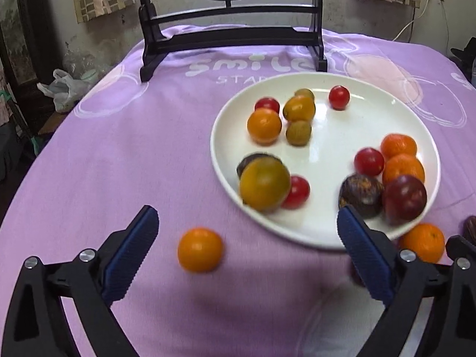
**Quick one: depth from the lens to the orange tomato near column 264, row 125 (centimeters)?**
It's roughly 23.8 centimeters from the lens.

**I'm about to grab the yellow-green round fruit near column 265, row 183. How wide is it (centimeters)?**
About 3.7 centimeters.

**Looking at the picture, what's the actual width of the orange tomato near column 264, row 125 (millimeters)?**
Looks like 36 millimeters.

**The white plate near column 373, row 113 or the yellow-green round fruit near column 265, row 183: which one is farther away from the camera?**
The white plate sits farther back.

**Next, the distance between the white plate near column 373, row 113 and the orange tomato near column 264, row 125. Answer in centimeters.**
I get 16.2 centimeters.

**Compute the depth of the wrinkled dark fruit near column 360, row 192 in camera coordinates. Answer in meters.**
I'd say 0.171 meters.

